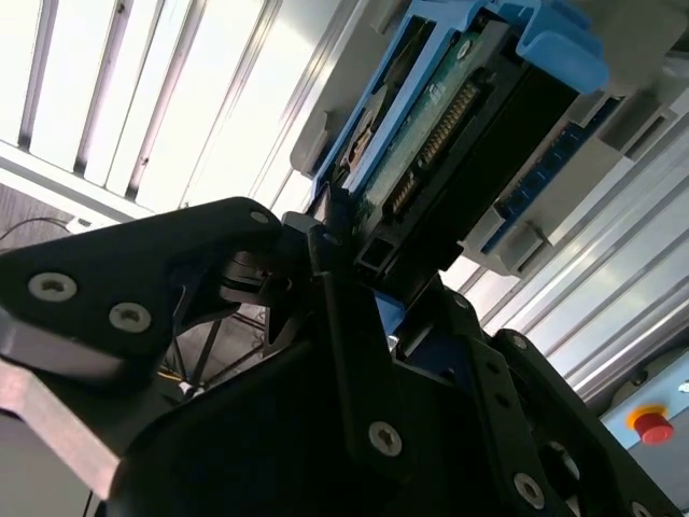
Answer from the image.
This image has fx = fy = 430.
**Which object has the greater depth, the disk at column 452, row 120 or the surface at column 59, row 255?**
The disk at column 452, row 120 is farther.

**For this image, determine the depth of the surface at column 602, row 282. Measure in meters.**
The camera is 0.37m from the surface at column 602, row 282.

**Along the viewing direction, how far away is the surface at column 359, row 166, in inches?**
6in from the camera.

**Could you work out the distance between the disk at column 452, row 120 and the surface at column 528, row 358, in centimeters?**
Estimated: 6cm.

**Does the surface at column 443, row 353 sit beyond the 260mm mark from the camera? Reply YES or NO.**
NO

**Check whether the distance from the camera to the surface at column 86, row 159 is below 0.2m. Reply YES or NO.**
NO

